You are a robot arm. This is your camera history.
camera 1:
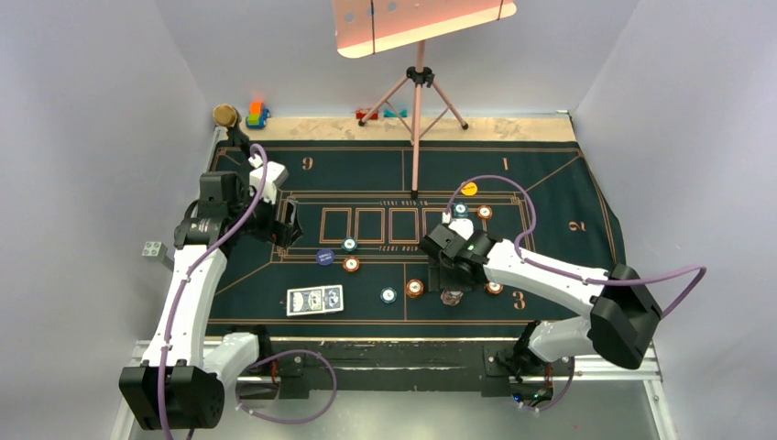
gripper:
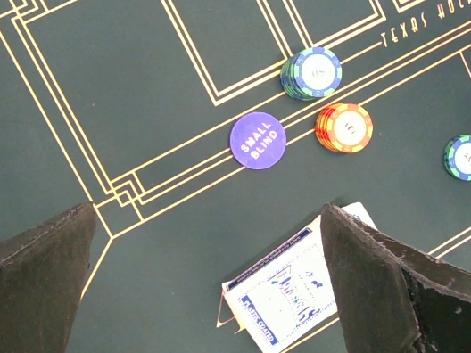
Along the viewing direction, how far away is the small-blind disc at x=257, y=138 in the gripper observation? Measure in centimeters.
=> The distance between the lens and the small-blind disc at x=257, y=138 in the gripper observation is 31.6 centimetres.
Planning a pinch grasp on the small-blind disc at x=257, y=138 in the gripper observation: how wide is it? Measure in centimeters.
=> The true width of the small-blind disc at x=257, y=138 in the gripper observation is 4.8 centimetres.
